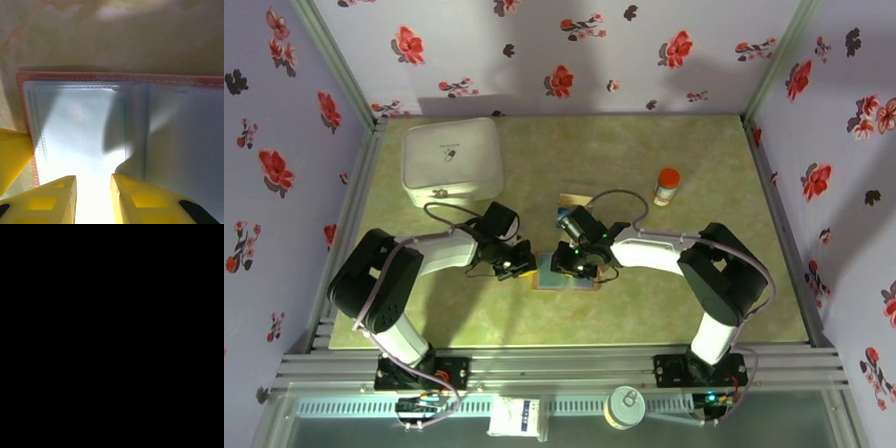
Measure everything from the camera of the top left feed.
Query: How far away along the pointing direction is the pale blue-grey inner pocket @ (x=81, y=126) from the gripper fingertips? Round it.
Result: 0.02 m.
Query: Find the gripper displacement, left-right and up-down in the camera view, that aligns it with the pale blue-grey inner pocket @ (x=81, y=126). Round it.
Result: Left 0.01 m; up 0.02 m.
